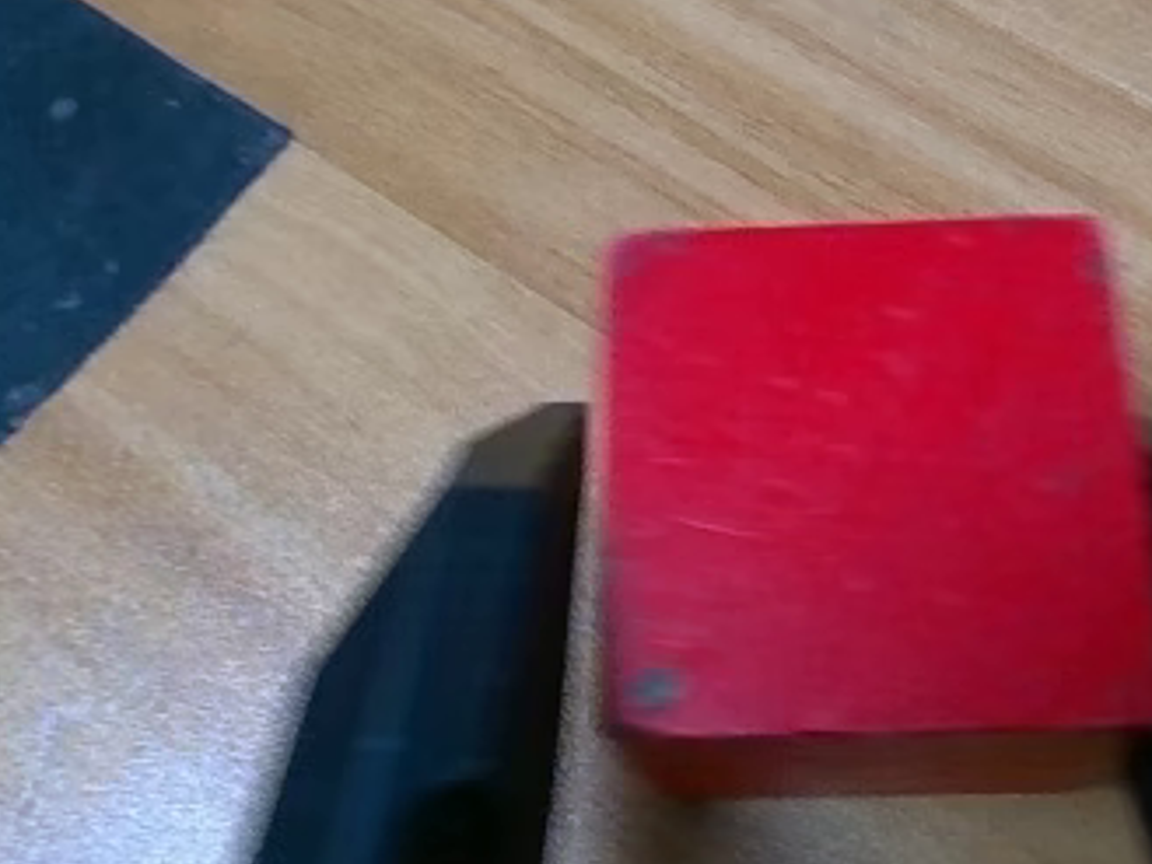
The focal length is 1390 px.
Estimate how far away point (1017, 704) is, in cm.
9.3
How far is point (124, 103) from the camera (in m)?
0.16
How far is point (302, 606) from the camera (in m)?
0.14
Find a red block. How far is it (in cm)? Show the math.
Pixel: (887, 561)
Opposite edges: (604, 518), (1150, 500)
Apparent size = √((1150 - 604)² + (518 - 500)²) = 546 px
Actual size ≈ 3.9 cm
Depth = focal length × actual size / apparent size = 1390 × 3.9 / 546 = 9.9 cm
